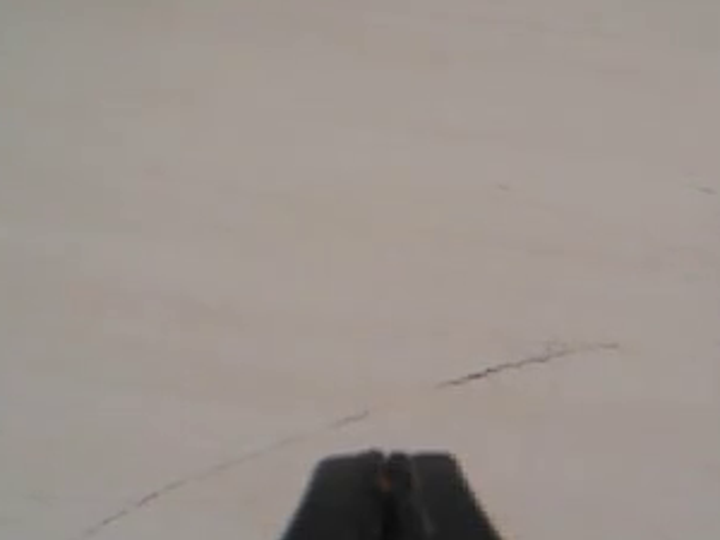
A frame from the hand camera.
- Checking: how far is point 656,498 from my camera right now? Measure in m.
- Roughly 0.358m from the viewpoint.
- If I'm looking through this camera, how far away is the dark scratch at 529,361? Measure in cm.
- Somewhere near 40.1cm.
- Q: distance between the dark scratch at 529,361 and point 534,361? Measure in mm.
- I'd say 2mm.
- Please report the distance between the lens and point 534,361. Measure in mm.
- 402mm, roughly.
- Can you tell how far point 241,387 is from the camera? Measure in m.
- 0.379m, roughly.
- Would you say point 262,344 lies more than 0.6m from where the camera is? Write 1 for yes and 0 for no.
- 0
